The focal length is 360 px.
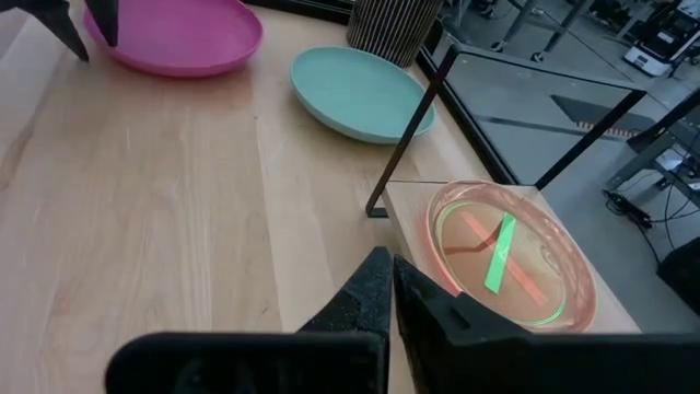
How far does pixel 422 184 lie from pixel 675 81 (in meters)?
5.79

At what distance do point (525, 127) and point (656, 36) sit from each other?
306.1cm

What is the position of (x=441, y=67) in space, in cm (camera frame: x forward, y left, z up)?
(24.1, -6.2, 9.1)

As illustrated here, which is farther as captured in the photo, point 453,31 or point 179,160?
point 453,31

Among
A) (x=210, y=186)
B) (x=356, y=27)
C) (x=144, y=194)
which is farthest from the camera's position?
(x=356, y=27)

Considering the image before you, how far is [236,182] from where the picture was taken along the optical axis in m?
0.33

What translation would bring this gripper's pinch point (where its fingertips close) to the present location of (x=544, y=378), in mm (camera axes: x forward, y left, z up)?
(-73, -9, 0)

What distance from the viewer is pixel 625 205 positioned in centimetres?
230.4

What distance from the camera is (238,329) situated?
0.24m

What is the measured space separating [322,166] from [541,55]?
401.6cm

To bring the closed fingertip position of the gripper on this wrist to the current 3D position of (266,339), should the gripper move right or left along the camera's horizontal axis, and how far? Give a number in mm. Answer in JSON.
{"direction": "left", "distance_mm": 19}

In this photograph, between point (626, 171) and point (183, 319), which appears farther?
point (626, 171)

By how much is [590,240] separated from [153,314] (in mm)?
2295

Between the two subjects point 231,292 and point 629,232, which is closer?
point 231,292

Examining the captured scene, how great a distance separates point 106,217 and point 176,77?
0.20 metres

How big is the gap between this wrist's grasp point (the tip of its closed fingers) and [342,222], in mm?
229

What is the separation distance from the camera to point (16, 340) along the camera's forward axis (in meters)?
0.20

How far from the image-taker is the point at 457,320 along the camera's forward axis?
0.206ft

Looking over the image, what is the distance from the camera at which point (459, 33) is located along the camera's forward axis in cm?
336.9

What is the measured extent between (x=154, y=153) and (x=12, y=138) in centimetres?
10.3

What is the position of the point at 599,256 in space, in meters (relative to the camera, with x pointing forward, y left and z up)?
(1.909, -1.354, -0.309)

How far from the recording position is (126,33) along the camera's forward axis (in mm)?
408

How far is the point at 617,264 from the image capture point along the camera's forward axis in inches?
75.23

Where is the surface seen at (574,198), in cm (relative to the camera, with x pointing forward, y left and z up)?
(222.1, -141.3, 0.8)

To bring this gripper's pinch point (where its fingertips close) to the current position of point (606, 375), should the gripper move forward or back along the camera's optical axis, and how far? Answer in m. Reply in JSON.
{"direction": "back", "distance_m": 0.073}

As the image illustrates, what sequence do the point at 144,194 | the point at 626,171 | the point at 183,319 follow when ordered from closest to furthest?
the point at 183,319 → the point at 144,194 → the point at 626,171

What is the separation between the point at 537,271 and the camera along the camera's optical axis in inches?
12.15
